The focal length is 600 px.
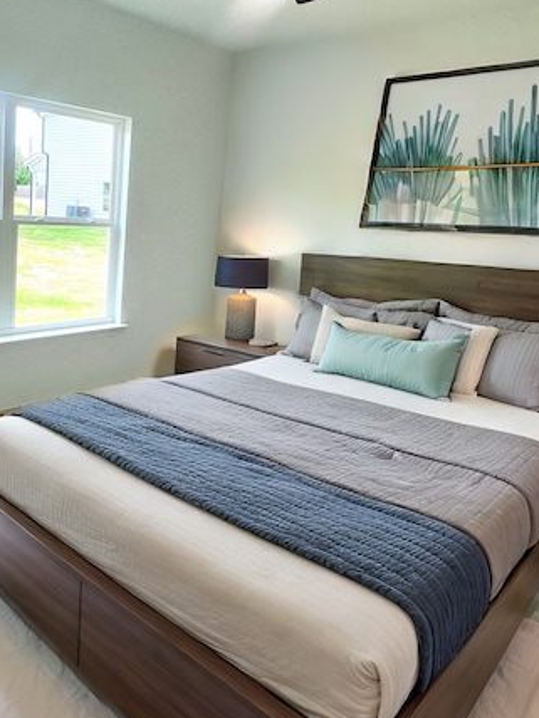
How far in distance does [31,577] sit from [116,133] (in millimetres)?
3071

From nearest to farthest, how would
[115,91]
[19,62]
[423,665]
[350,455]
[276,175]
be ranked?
[423,665] → [350,455] → [19,62] → [115,91] → [276,175]

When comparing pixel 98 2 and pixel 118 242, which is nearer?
pixel 98 2

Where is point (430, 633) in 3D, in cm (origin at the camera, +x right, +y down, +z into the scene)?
(35, 61, 154)

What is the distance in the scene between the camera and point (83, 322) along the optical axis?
4.16 m

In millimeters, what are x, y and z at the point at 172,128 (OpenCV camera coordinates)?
(-733, -1734, 4227)

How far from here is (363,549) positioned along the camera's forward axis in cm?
167

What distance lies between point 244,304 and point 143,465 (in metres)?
2.65

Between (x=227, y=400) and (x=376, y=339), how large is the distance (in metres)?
0.99

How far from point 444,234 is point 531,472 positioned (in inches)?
74.6

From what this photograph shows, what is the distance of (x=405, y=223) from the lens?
398cm

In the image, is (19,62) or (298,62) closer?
(19,62)

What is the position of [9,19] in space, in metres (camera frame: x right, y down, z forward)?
(-1.50, -1.97, 3.05)

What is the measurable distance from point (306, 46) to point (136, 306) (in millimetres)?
2273

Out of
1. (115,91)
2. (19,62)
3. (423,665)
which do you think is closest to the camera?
(423,665)

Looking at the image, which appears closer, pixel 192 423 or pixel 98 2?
pixel 192 423

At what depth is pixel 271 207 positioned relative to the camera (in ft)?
15.0

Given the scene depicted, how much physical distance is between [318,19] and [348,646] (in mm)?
3609

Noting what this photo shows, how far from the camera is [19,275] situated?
3613 millimetres

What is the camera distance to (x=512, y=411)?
317 centimetres

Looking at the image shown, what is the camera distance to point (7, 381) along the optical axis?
3.62 meters

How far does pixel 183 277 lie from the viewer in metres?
4.71

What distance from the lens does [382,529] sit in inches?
70.7
